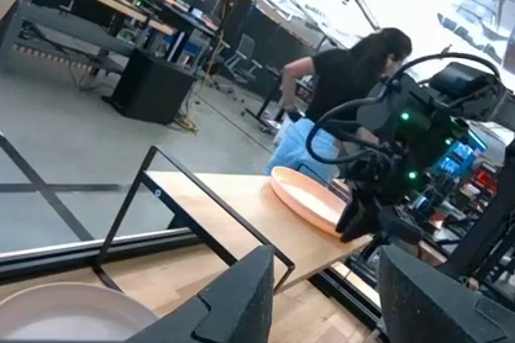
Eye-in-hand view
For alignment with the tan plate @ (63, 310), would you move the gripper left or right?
left
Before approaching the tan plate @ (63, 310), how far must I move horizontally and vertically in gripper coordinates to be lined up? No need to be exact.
left by 25 centimeters / down by 19 centimeters
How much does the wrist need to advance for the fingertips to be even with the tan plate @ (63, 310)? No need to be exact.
24 centimeters
